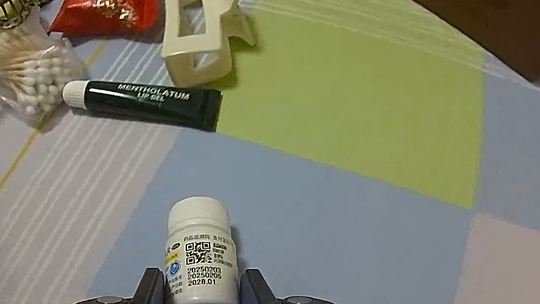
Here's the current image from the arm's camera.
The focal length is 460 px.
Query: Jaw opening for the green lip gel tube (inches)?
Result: Probably around 0.8 in.
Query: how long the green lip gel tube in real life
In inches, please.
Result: Maybe 3.3 in.
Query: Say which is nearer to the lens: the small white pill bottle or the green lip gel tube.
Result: The small white pill bottle is closer to the camera.
